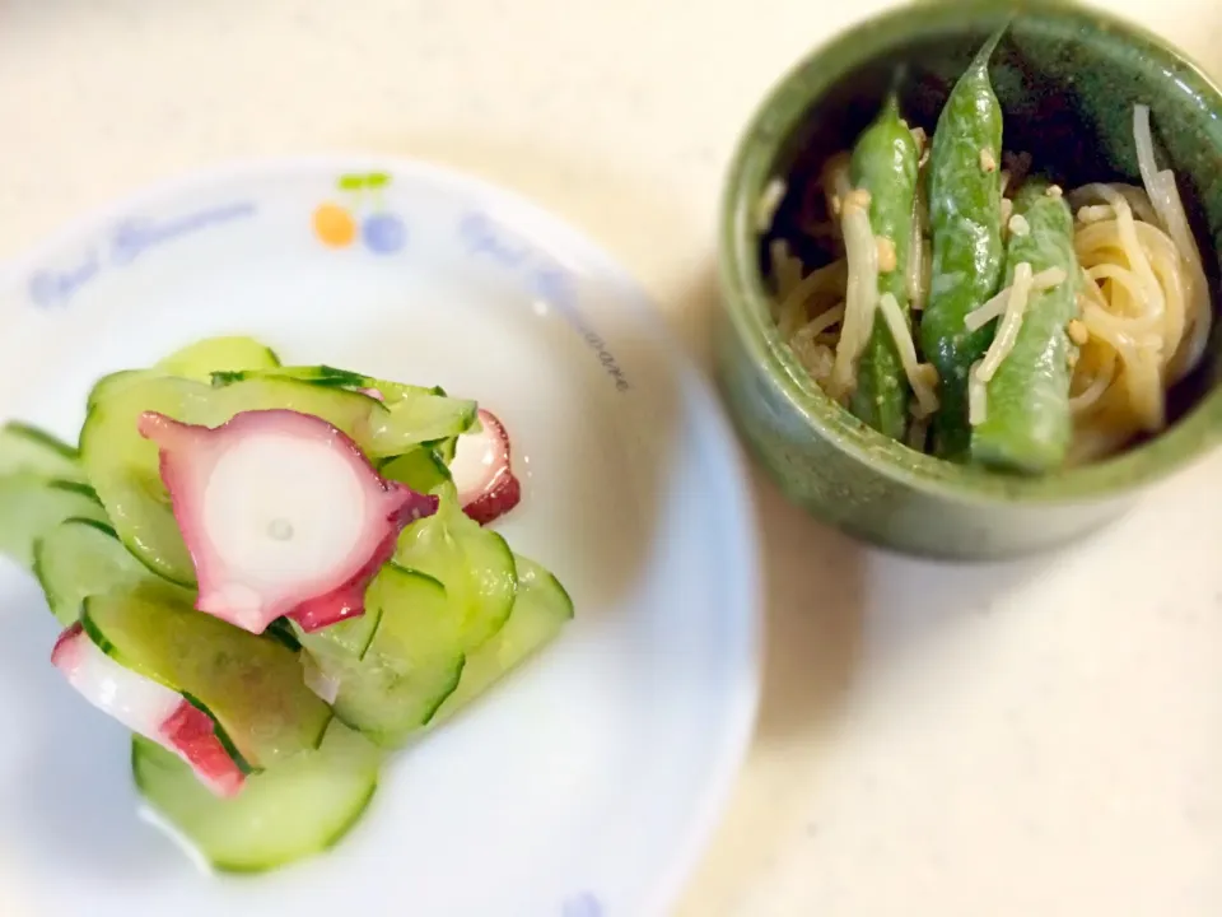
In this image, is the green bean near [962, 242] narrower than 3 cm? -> yes
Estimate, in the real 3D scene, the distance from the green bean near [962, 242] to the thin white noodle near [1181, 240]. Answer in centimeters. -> 3.6 cm
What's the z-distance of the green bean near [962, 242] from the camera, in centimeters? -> 28.1 cm
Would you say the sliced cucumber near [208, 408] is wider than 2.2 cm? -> yes
